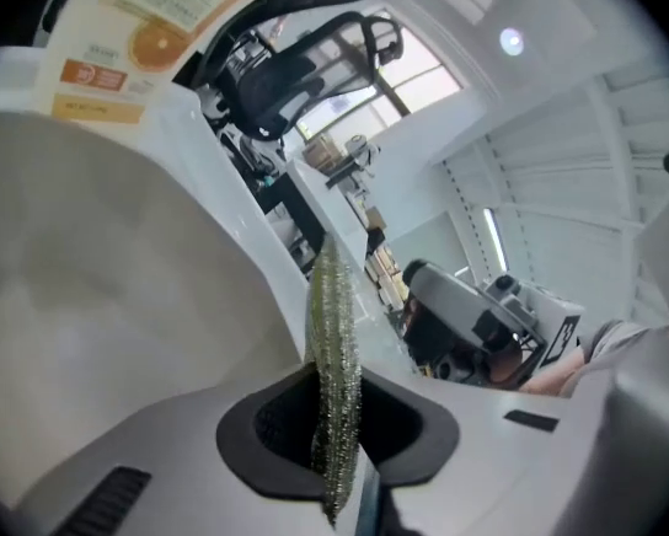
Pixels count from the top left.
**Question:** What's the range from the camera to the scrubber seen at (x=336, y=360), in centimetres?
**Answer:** 7.6 cm

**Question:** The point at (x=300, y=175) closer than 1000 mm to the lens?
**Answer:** yes

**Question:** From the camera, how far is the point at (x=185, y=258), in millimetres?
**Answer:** 118 mm

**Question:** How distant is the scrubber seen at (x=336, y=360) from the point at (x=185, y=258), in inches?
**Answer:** 5.2 in

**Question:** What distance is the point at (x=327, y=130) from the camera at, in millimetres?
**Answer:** 4131 mm

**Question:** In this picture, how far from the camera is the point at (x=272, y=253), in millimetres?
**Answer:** 176 mm

